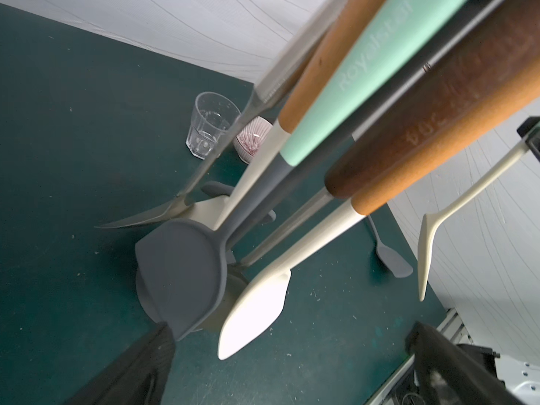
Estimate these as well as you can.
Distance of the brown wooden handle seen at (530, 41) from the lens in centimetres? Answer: 6.9 cm
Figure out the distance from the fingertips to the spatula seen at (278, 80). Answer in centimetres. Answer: 13.1 cm
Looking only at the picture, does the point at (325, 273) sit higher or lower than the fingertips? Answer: higher
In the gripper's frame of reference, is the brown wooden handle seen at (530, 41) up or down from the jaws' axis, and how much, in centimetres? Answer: 9.3 cm up
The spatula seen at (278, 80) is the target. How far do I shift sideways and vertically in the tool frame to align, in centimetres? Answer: 0.9 cm left, 8.0 cm up
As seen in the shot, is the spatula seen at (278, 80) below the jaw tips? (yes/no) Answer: no
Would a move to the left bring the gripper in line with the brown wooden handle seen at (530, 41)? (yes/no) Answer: no
